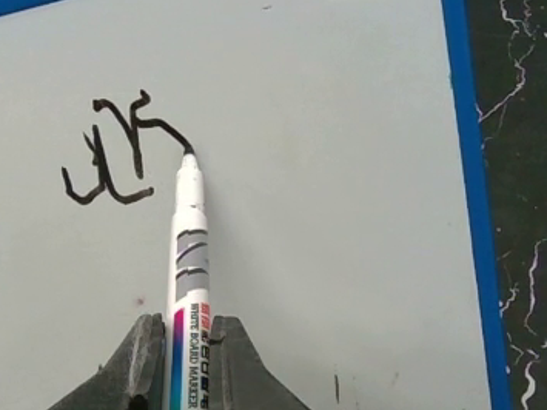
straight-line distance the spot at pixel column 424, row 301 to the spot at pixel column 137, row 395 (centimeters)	13.2
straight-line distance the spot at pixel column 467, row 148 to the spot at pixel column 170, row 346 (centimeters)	10.6
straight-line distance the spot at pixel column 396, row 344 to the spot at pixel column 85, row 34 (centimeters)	13.4
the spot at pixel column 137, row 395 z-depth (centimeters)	9.2
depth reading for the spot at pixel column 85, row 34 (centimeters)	19.8
